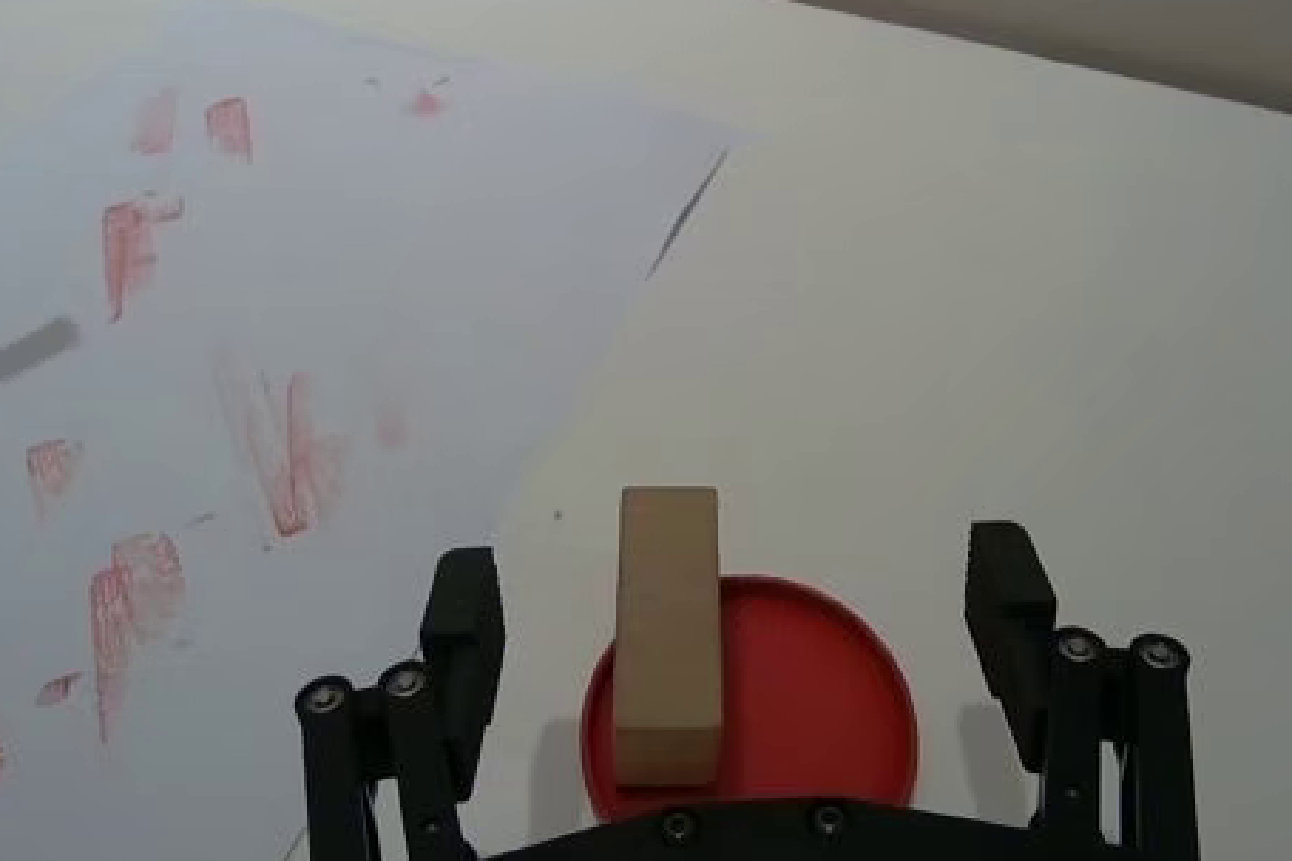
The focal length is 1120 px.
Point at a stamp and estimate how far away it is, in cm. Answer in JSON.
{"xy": [671, 637], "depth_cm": 20.0}
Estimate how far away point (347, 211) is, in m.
0.322
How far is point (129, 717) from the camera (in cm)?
22.3
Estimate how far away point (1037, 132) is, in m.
0.345
